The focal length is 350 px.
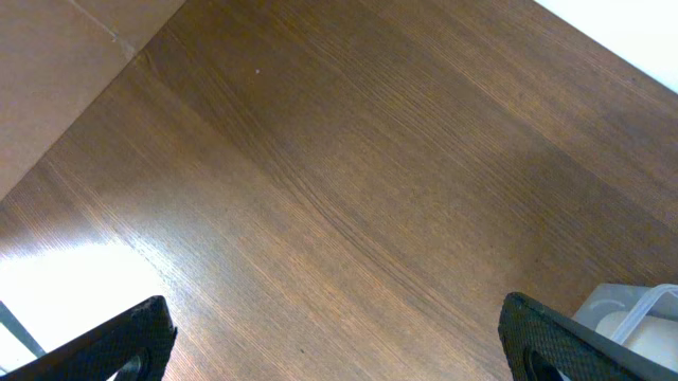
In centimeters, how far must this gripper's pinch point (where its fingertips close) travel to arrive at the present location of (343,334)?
36.9

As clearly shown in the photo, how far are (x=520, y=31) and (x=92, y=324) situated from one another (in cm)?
71.1

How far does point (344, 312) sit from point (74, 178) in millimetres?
435

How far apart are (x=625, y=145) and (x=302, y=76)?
433 millimetres

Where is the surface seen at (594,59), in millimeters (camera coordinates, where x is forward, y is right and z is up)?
(452, 338, 175)

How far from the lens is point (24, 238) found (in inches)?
19.41

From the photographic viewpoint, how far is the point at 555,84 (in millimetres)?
453

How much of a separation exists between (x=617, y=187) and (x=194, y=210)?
552 mm

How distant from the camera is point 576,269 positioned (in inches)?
16.46

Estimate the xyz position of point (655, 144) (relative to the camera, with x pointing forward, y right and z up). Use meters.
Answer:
(0.430, 0.398, 0.059)

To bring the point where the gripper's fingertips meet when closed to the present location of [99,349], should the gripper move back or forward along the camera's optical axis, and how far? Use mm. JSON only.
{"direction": "back", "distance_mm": 28}

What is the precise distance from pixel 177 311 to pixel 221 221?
0.133 metres

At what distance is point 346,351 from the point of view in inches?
16.93

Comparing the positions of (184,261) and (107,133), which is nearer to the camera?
(184,261)

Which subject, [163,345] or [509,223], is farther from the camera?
[509,223]

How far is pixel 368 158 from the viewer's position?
46.2 centimetres

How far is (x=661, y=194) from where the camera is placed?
0.421 metres

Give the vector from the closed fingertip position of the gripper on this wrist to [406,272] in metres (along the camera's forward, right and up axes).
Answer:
(0.341, 0.085, -0.069)

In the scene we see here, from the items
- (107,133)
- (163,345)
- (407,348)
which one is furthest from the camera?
(107,133)

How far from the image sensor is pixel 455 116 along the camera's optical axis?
0.459 m

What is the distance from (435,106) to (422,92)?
0.088ft

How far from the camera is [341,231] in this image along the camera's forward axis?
451mm

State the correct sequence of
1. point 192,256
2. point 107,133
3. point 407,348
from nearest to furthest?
1. point 407,348
2. point 192,256
3. point 107,133

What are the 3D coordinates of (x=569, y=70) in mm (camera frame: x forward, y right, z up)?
(453, 305, 161)

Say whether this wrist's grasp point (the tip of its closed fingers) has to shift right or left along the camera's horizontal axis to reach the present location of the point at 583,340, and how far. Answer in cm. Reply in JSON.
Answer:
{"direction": "right", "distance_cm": 4.8}

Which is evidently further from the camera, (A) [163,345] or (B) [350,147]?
(B) [350,147]

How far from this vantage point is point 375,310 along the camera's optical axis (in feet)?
1.422
